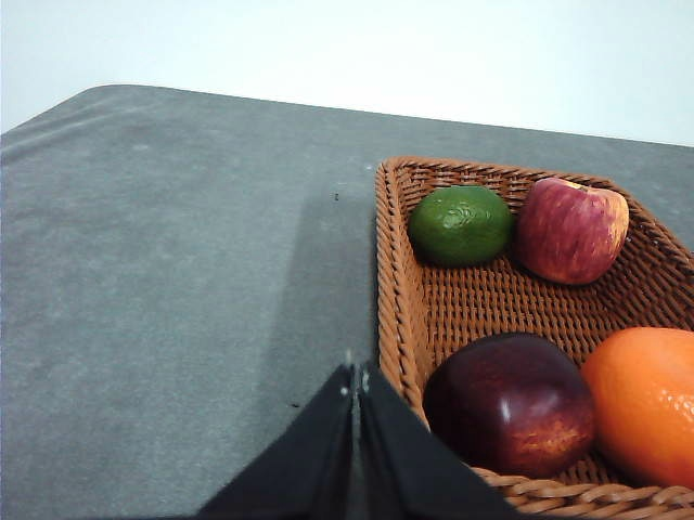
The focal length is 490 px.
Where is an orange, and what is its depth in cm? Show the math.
Position in the image: (645, 402)
Edge pixels: (638, 328), (638, 476)
Size in pixels = 476 − 328 = 148 px
Physical size ≈ 6.6 cm
Distance = focal length × physical size ÷ size in pixels = 490 × 6.6 ÷ 148 = 21.9 cm
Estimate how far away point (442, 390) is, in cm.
21.0
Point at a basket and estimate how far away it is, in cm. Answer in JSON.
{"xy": [396, 272], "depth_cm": 25.6}
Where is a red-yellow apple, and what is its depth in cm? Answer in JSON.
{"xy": [572, 228], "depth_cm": 32.3}
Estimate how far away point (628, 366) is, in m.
0.217
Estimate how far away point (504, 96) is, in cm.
69.7
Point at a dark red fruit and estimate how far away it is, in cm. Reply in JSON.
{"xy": [510, 404], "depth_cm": 19.0}
